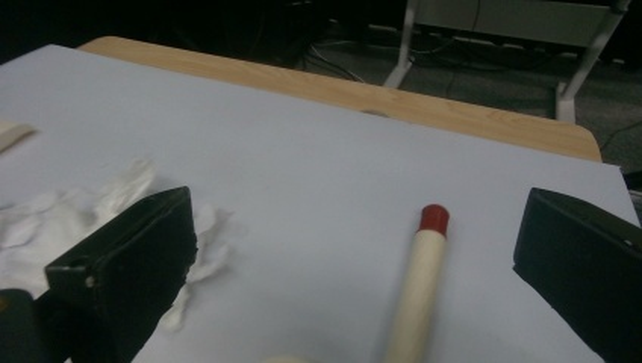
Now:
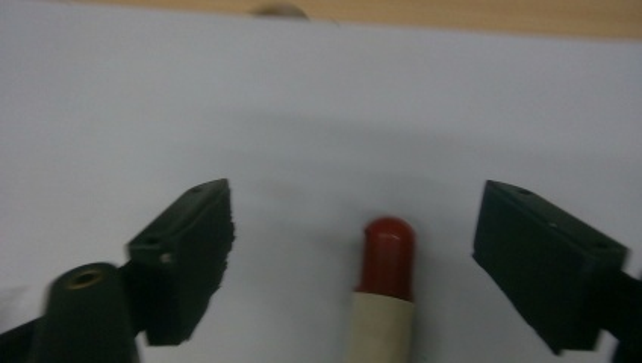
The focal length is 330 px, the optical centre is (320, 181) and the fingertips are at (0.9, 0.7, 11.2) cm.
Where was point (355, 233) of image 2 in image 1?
[416, 210]
